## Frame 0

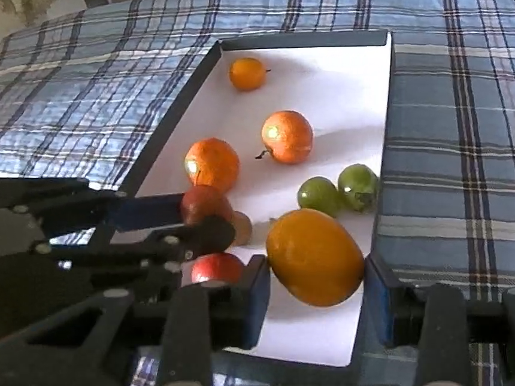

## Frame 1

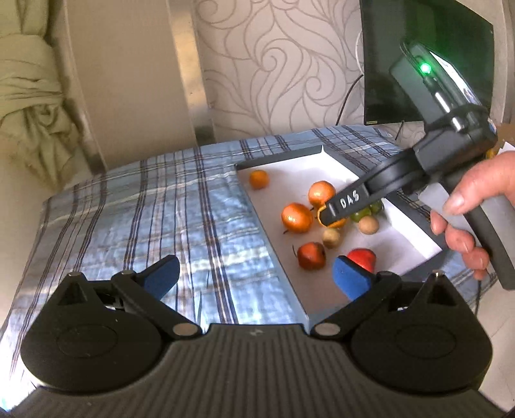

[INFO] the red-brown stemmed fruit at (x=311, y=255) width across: 1.2 inches
